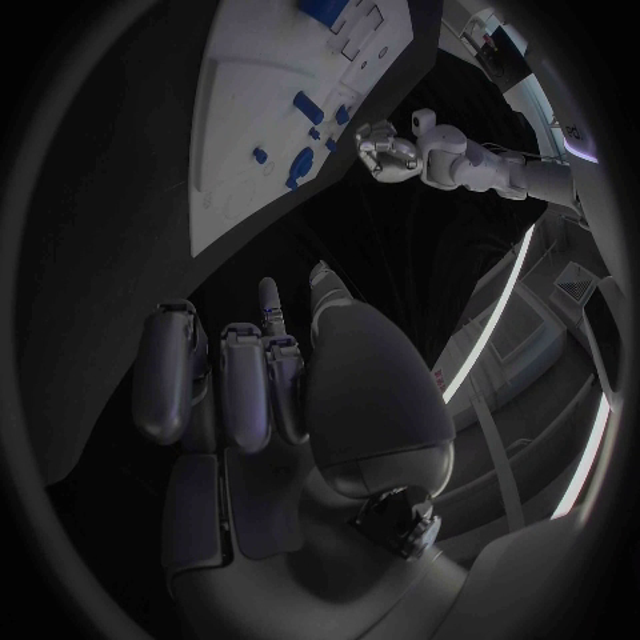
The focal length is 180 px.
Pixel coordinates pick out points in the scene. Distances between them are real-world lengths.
* **distance from pixel x=236, y=204 to pixel x=327, y=132:** 8.8 in
* **pixel x=327, y=132 depth (from camera):** 11.4 in
* **Euclidean pixel x=474, y=275–pixel x=184, y=168:** 60.7 in
* **pixel x=474, y=275 depth:** 38.8 in
* **greater camera distance (pixel x=236, y=204, pixel x=210, y=162):** Pixel x=236, y=204
* **more distant of pixel x=184, y=168 / pixel x=246, y=202:** Pixel x=246, y=202
* **pixel x=198, y=283 distance from viewpoint:** 12.2 in
